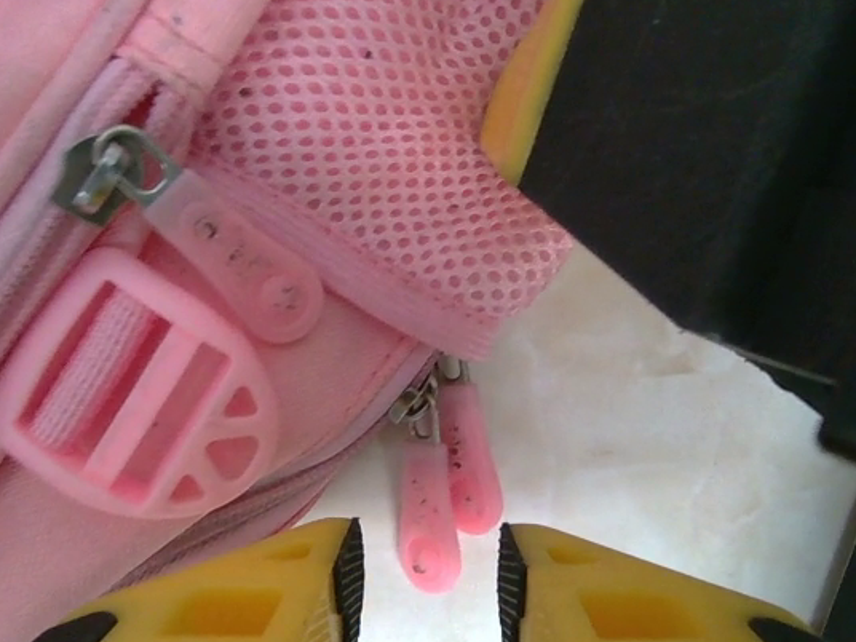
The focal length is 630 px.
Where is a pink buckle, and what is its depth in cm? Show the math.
Pixel: (179, 438)
Edge pixels: (29, 330), (257, 477)
Size in the image = sqrt((257 - 29)^2 + (477 - 330)^2) = 271 px
True size ≈ 4.0 cm
Distance from the camera = focal length * true size / size in the image = 630 * 4.0 / 271 = 9.3 cm
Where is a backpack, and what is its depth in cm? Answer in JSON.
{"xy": [225, 229], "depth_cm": 9.2}
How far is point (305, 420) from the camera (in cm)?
10.6
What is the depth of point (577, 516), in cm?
13.5
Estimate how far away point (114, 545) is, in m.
0.102
